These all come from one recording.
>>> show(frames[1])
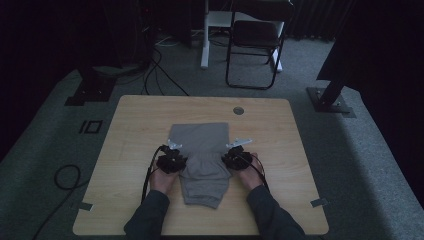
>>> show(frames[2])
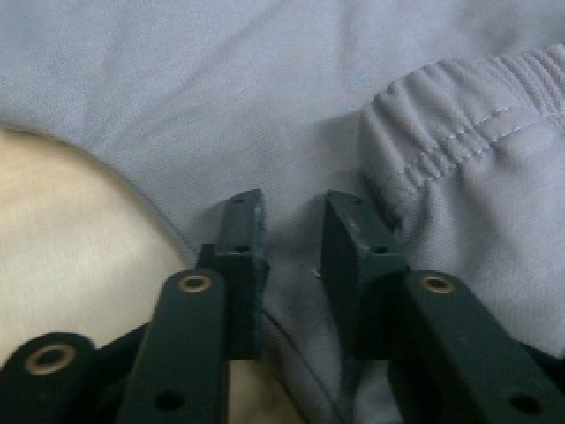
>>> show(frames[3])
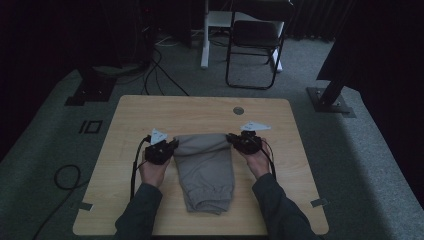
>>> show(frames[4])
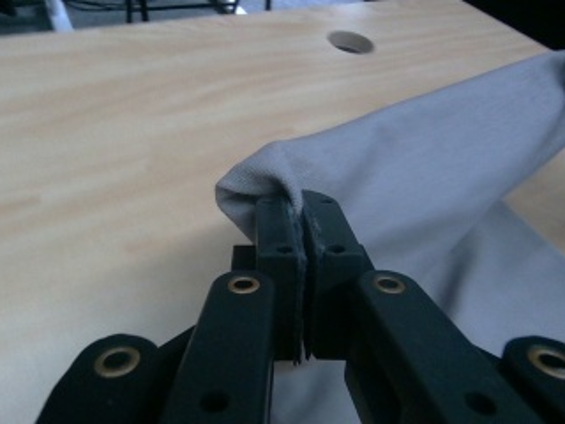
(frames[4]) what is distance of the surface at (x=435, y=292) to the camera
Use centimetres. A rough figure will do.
approximately 22 cm
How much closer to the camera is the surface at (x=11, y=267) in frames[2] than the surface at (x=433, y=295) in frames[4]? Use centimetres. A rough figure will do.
11 cm
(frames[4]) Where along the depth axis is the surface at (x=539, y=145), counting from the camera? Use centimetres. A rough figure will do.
approximately 19 cm
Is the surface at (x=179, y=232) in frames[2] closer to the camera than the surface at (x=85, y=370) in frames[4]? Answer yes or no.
no
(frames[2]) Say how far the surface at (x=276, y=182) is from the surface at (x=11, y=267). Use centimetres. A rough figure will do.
approximately 8 cm
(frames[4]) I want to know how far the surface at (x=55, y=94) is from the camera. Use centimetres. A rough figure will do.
approximately 27 cm
